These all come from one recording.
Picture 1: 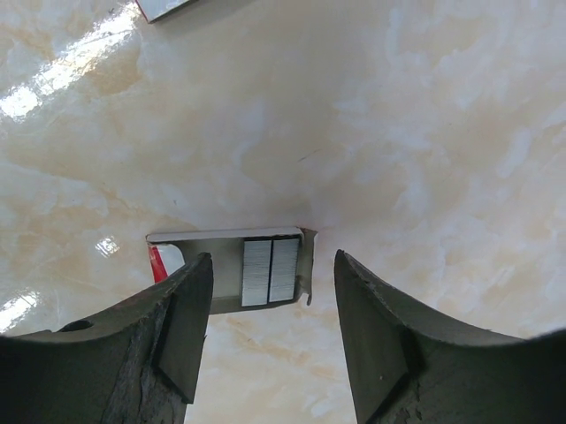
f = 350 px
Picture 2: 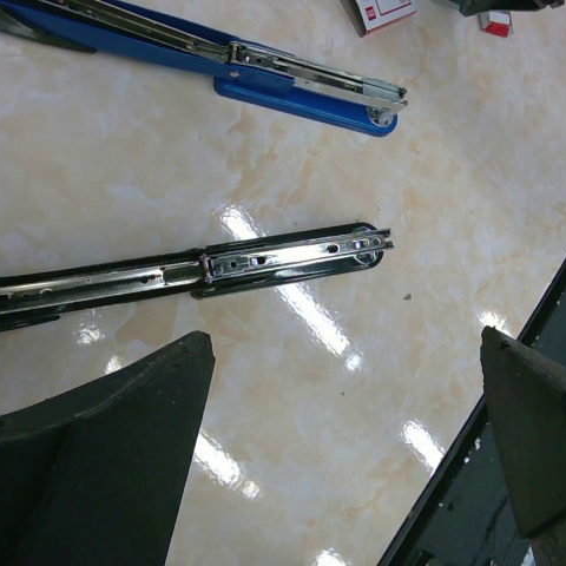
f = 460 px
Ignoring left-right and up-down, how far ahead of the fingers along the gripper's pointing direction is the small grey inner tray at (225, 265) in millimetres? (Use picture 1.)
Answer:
6 mm
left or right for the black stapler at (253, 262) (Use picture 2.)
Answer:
left
